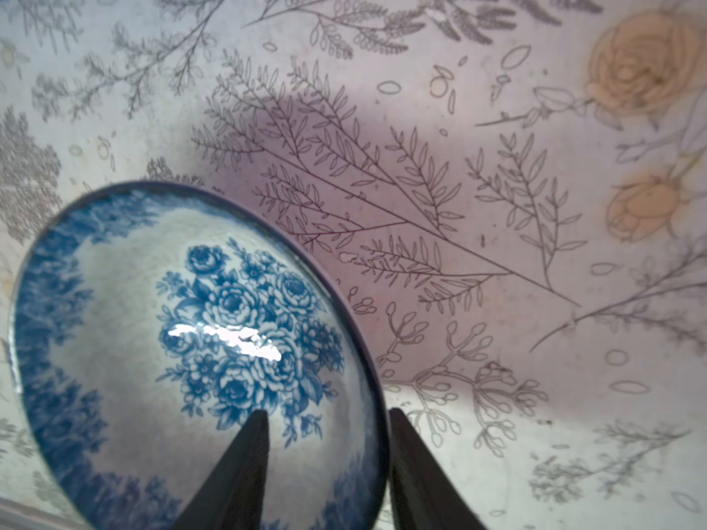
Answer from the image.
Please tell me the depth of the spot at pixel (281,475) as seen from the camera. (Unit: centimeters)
11.0 centimeters.

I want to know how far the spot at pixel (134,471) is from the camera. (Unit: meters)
0.103 meters.

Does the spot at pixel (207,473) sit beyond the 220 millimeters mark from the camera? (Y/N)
N.

